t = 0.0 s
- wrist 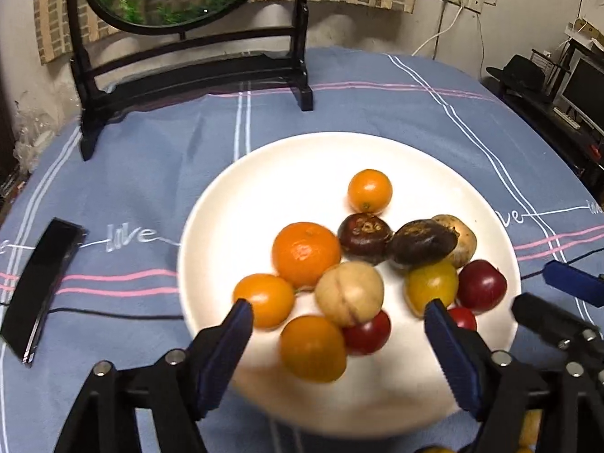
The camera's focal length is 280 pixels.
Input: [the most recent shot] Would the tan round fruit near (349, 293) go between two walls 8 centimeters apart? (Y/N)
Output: Y
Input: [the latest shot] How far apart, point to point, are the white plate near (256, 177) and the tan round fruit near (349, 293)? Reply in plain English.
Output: Estimated: 14.3 centimeters.
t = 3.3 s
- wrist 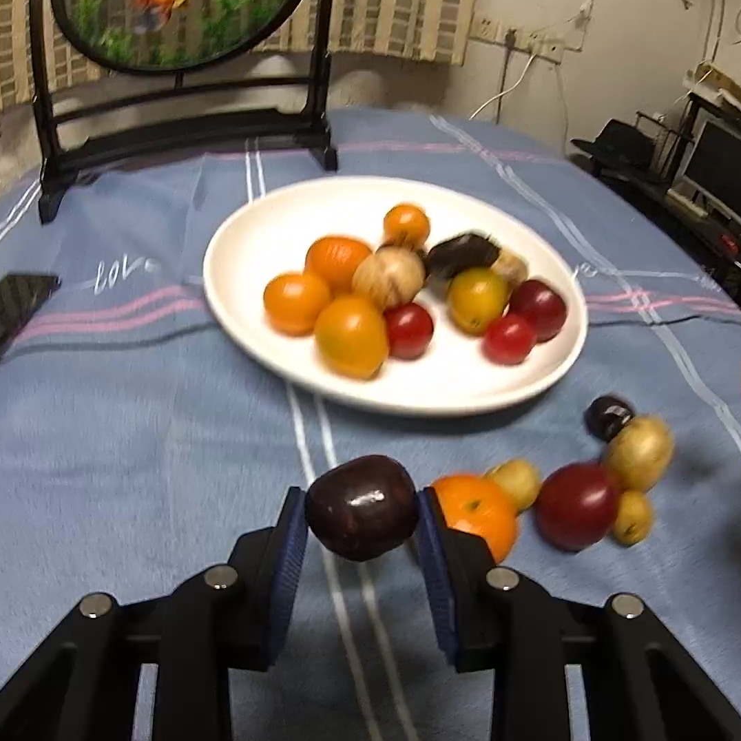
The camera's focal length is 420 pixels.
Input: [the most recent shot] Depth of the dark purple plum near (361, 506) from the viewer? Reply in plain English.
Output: The dark purple plum near (361, 506) sits about 10.7 centimeters away.
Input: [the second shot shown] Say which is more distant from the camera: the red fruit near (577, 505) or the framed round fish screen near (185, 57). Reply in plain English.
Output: Probably the framed round fish screen.
